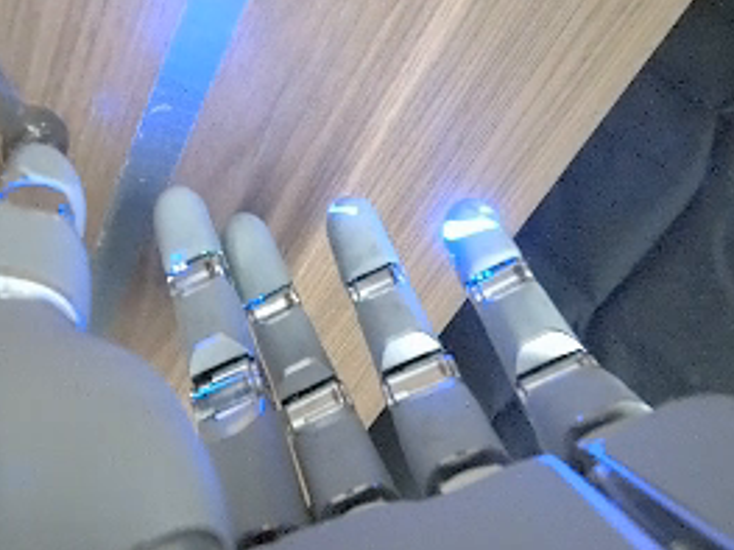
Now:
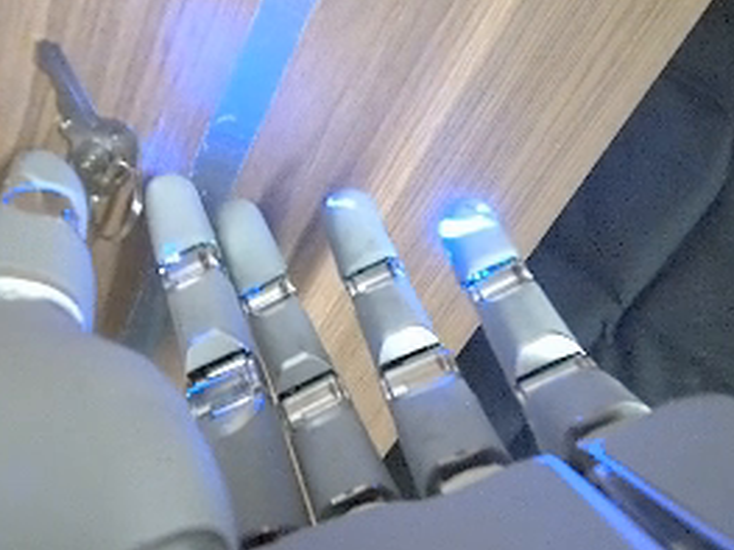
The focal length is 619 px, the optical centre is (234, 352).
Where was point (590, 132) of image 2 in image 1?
[565, 127]
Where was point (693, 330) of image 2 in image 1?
[663, 330]
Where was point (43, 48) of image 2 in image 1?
out of view
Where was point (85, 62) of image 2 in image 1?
[7, 52]
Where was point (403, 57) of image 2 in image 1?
[349, 50]
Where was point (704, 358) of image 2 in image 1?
[672, 358]
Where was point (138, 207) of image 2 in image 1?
hidden
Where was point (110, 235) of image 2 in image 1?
hidden
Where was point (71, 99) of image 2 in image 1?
out of view
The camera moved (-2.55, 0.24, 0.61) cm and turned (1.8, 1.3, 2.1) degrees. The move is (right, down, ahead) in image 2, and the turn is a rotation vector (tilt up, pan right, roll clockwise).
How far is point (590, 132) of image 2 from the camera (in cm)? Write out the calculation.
In image 1: (565, 127)
Lens distortion: small, but non-square pixels can throw off triangulation
Depth by eye ≈ 32.5 cm
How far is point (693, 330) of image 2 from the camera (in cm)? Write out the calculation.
In image 1: (663, 330)
Lens distortion: small
With the camera's turn undone = (663, 330) rotated by (-1.8, -1.3, -2.1) degrees = (641, 334)
Parallax in x = 641 - 693 = -52 px
Pixels from centre = 641 - 234 = 407 px
Depth = (focal length * move right - pixels from centre * move ahead) / parallax = (619 * (-2.55) - 407 * 0.61) / (-52) = (-1578.45 - 248.27) / (-52) = -1826.72 / (-52) = 35.1 cm
